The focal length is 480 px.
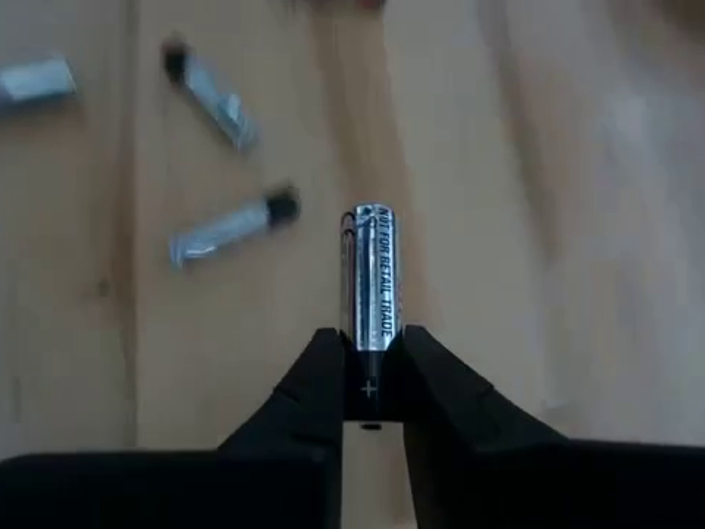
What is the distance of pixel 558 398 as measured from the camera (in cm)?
16.2

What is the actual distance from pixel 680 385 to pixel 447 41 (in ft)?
0.505

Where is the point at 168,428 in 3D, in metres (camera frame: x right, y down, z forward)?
(-0.051, 0.046, 0.130)

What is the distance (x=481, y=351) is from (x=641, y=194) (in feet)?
0.322

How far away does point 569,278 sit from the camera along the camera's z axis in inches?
6.98

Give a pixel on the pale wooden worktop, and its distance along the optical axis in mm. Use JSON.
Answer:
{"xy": [577, 221], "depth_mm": 186}

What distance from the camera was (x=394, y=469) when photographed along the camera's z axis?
0.142 meters

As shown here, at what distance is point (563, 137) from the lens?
0.196 m

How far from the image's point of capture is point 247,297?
0.479 feet

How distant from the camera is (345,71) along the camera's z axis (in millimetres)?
180

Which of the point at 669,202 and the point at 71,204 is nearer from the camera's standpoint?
the point at 71,204

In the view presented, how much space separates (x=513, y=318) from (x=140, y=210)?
0.127 metres

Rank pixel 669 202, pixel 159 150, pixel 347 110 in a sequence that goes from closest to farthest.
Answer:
1. pixel 159 150
2. pixel 347 110
3. pixel 669 202

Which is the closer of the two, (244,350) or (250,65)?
(244,350)

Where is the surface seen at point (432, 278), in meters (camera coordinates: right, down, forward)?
(0.026, 0.005, 0.164)

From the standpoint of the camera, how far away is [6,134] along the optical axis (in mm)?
141

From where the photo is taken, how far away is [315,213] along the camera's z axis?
16.0cm

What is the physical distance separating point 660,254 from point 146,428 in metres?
0.191
